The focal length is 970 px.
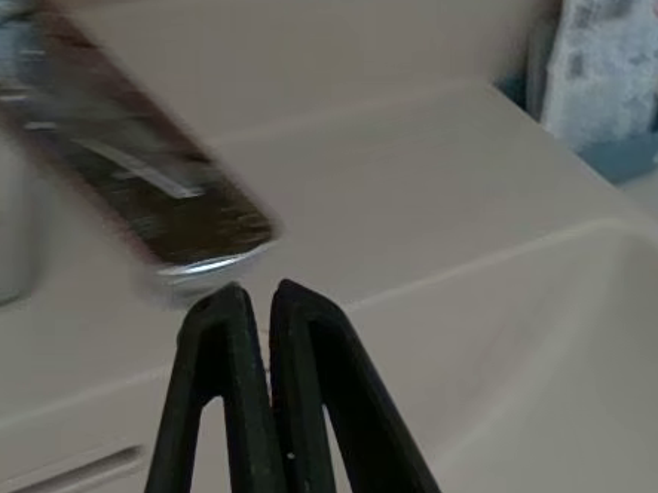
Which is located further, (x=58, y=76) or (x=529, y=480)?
(x=529, y=480)

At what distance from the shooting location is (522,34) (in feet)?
1.734

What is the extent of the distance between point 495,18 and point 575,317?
15.5cm

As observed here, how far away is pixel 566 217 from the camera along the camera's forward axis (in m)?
0.455

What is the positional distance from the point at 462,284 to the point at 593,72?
17.8 cm

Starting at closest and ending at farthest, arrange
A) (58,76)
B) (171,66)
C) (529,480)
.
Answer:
(58,76) < (171,66) < (529,480)

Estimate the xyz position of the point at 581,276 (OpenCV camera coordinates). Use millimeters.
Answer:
(111, 15, 459)

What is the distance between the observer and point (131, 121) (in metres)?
0.247

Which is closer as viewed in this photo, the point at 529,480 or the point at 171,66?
the point at 171,66

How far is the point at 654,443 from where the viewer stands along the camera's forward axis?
0.444 m

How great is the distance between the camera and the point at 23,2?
27.7 cm

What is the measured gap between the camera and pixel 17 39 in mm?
271

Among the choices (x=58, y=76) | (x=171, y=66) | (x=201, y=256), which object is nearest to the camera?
(x=201, y=256)

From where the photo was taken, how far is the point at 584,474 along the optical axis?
44.7 centimetres

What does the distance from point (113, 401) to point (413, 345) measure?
5.44 inches

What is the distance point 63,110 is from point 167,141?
1.19 inches

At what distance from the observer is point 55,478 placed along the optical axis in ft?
1.065

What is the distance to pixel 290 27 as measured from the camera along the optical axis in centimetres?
43.3

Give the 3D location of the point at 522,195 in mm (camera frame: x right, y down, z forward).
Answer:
(85, -22, 462)

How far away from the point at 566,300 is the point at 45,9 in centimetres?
27.5

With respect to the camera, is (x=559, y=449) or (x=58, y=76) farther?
(x=559, y=449)

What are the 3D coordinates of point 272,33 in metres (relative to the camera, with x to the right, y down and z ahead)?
(-0.026, -0.091, 0.429)

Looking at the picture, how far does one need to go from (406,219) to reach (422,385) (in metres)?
0.072
